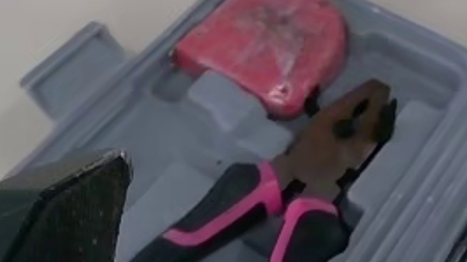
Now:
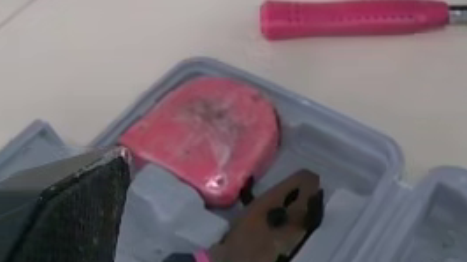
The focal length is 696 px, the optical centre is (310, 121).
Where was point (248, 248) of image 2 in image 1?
[314, 161]
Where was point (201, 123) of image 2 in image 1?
[263, 30]
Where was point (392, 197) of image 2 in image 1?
out of view
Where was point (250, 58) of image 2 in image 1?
out of view
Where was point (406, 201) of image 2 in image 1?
out of view
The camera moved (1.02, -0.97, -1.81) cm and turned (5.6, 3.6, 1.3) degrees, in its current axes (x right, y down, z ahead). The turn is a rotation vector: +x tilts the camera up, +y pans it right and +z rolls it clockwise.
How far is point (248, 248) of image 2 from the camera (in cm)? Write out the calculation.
Same point in image 1: (314, 161)
Lens distortion: small
Without the rotation = (314, 161) rotated by (-5.6, -3.6, -1.3) degrees = (272, 230)
Parallax in x = 272 - 248 = 24 px
Pixels from centre = 272 - 310 = -38 px
Depth = (focal length × move right - pixels from centre × move ahead) / parallax = (696 × 1.02 - (-38) × (-1.81)) / 24 = (709.92 - 68.78) / 24 = 641.14 / 24 = 26.7 cm
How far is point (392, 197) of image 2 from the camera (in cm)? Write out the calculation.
Same point in image 1: out of view, so can't triangulate
Estimated depth ≈ 27.6 cm
